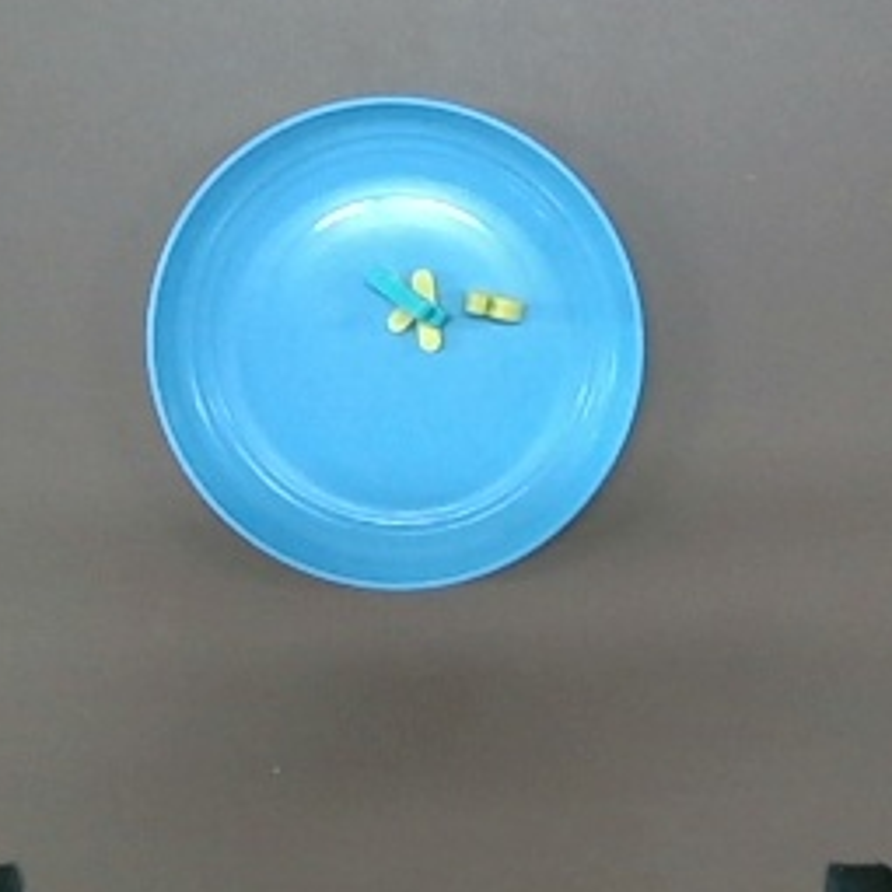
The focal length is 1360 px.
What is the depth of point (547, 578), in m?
0.579
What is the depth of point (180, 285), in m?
0.540
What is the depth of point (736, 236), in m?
0.560
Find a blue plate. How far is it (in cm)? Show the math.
Location: (383, 463)
Edge pixels: (148, 344), (641, 344)
Span in the image = 641 - 148 = 493 px
Physical span ≈ 19.7 cm
Depth = focal length · physical span / span in the image = 1360 · 19.7 / 493 = 54.3 cm
